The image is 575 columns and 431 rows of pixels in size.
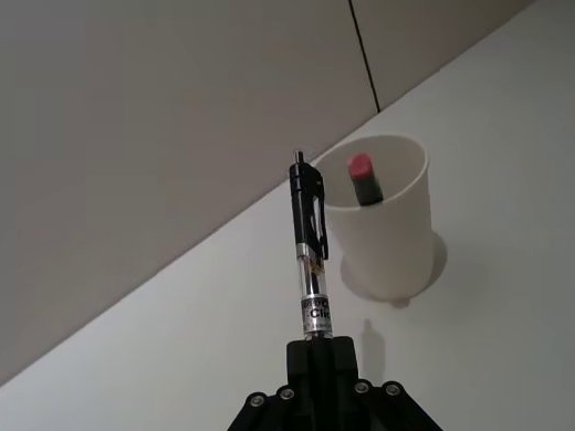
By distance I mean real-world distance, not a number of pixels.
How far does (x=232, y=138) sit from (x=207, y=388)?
0.874 feet

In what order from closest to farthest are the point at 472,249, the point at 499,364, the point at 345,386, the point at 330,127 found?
the point at 345,386 → the point at 499,364 → the point at 472,249 → the point at 330,127

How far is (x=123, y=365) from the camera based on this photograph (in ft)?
1.15

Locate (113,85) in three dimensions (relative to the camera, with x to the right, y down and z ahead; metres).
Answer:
(-0.157, -0.117, 0.394)

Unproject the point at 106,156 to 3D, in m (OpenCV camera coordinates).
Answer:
(-0.172, -0.056, 0.417)

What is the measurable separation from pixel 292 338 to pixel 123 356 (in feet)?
0.47

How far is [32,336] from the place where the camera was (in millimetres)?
443

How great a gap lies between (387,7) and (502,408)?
449 mm

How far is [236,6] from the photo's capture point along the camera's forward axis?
0.42 metres

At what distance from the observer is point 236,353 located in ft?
1.07

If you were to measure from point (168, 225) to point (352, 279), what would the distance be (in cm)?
22.8

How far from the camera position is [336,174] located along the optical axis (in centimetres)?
32.0

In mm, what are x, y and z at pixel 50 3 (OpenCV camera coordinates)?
(-188, -168, 344)

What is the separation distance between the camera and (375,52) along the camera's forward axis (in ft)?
1.74

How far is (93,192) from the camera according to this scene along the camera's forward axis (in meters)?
0.42

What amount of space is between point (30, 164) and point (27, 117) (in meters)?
0.04

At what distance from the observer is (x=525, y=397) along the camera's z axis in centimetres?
25.1

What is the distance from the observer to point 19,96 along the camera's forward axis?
1.179 ft

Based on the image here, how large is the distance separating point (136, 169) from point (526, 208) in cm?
36.0

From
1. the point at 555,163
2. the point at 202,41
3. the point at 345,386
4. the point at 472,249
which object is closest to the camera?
the point at 345,386

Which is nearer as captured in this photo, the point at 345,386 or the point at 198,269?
the point at 345,386

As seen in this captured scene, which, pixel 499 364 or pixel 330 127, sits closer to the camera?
pixel 499 364

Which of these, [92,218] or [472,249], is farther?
[92,218]
